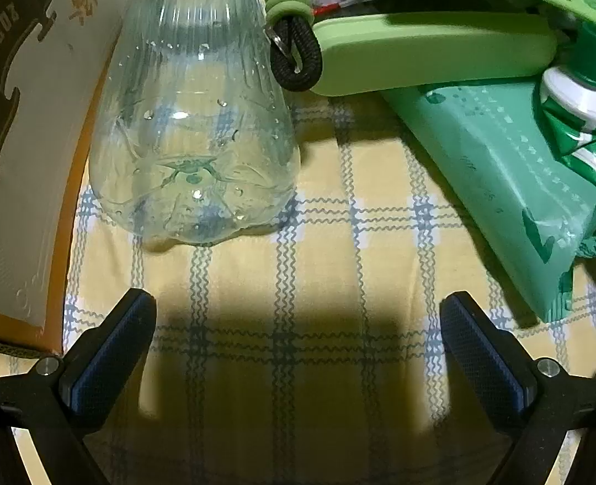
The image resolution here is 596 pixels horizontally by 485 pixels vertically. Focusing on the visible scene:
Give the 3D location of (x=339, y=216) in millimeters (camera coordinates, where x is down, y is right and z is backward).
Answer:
(-10, 16, -130)

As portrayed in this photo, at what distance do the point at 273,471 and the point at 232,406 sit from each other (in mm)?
27

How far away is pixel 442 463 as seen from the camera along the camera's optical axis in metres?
0.096

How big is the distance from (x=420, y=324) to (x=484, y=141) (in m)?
0.069

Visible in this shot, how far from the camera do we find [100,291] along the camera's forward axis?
11.8cm

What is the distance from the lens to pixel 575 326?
111 millimetres

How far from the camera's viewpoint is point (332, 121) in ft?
0.478

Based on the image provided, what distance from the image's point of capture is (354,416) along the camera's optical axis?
10.4 centimetres

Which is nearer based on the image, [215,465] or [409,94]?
[215,465]

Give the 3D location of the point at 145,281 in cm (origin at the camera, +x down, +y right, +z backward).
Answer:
(1.6, -5.8, -12.0)

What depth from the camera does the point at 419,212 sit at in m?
0.130

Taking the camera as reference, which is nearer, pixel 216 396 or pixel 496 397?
pixel 496 397

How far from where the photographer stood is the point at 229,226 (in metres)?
0.120

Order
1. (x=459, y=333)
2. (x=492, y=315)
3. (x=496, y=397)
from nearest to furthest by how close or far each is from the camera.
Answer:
1. (x=496, y=397)
2. (x=459, y=333)
3. (x=492, y=315)

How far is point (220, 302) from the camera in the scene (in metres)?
0.118

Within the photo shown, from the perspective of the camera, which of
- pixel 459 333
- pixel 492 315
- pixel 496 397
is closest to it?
pixel 496 397

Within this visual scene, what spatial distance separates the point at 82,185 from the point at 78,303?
0.056 metres

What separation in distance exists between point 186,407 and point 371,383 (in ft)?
0.209

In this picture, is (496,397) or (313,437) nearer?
(496,397)

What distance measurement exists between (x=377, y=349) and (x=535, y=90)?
0.127 m

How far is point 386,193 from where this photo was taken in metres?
0.133

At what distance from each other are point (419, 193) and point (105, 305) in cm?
13.4

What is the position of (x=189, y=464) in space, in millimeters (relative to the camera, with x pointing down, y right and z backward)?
(79, -37, -97)
